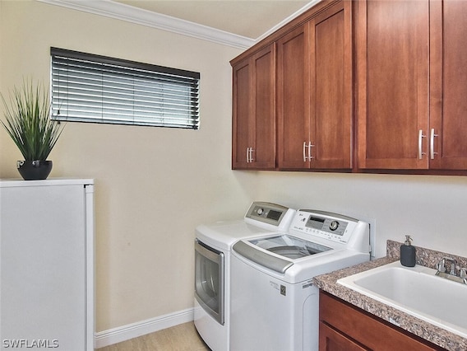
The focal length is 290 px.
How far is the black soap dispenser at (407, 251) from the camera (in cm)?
158.1
